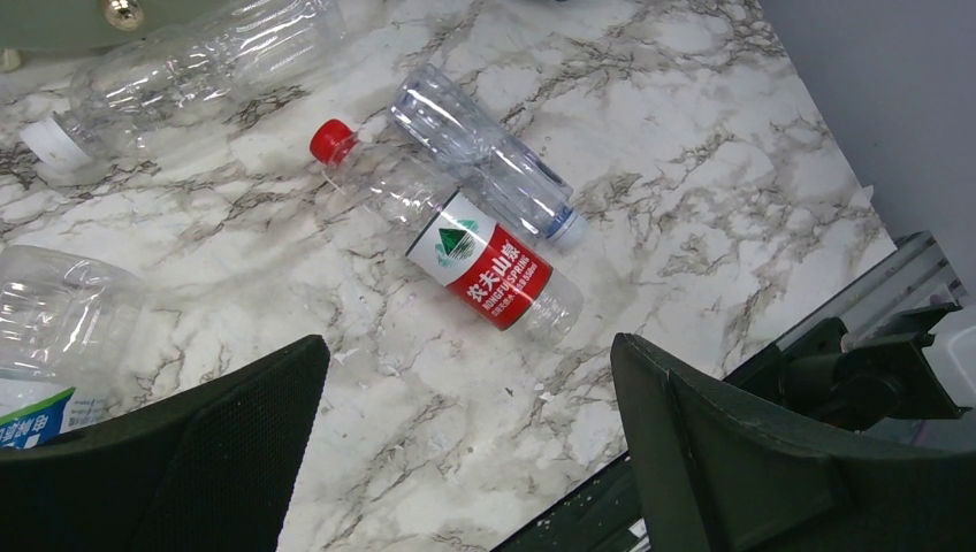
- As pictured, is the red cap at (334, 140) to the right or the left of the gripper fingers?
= left
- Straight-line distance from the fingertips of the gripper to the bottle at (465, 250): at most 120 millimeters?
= No
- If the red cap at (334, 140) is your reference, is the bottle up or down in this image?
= down
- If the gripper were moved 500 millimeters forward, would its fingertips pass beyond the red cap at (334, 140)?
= Yes
